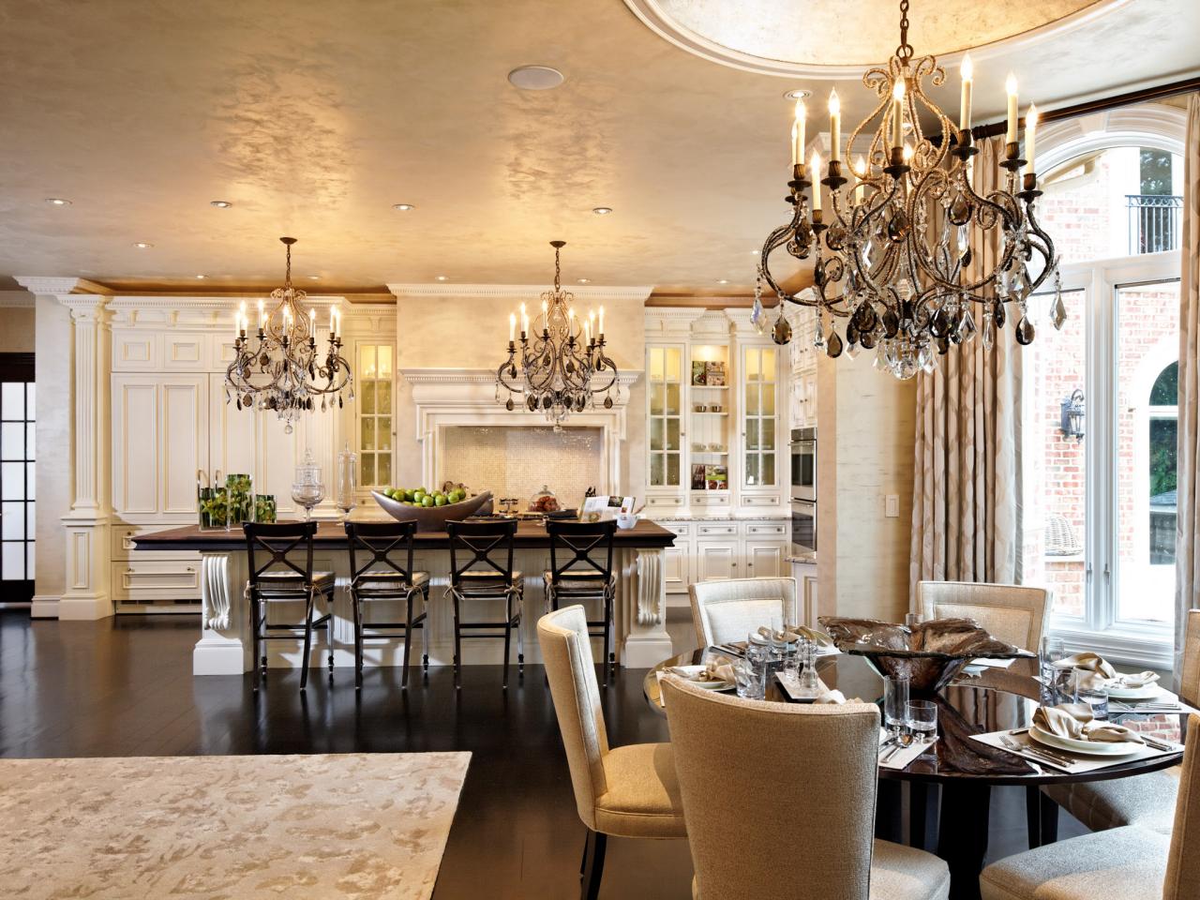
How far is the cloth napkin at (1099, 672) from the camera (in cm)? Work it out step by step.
Opposite edges: (1052, 662), (1158, 676)
Actual span ~ 30.2 cm
Span in the image = sqrt((1158 - 1052)**2 + (676 - 662)**2) = 107 px
Focal length ~ 860 px
Depth = focal length * actual span / span in the image = 860 * 30.2 / 107 = 242.7 cm
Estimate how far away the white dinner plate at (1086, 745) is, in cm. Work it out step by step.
Opposite edges: (1027, 730), (1146, 750)
Actual span ~ 26.6 cm
Span in the image = sqrt((1146 - 1027)**2 + (750 - 730)**2) = 121 px
Depth = focal length * actual span / span in the image = 860 * 26.6 / 121 = 189.1 cm
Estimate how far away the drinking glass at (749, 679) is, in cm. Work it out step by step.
Opposite edges: (749, 660), (749, 699)
Actual span ~ 10.1 cm
Span in the image = 699 - 660 = 39 px
Depth = focal length * actual span / span in the image = 860 * 10.1 / 39 = 222.7 cm
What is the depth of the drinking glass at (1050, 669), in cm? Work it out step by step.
Opposite edges: (1055, 639), (1055, 705)
Actual span ~ 17.5 cm
Span in the image = 705 - 639 = 66 px
Depth = focal length * actual span / span in the image = 860 * 17.5 / 66 = 228.0 cm
